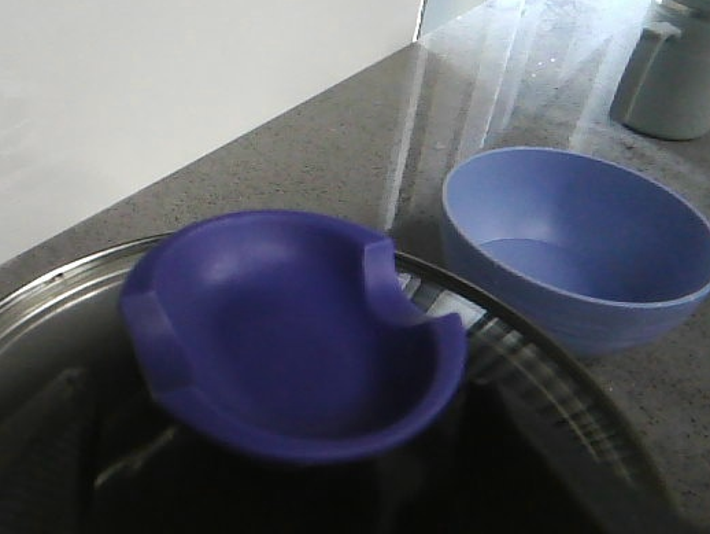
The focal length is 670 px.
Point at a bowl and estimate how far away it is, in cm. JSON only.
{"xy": [592, 249], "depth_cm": 43.3}
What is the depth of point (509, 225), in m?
0.449
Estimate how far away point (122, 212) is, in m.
0.459
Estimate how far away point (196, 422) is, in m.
0.102
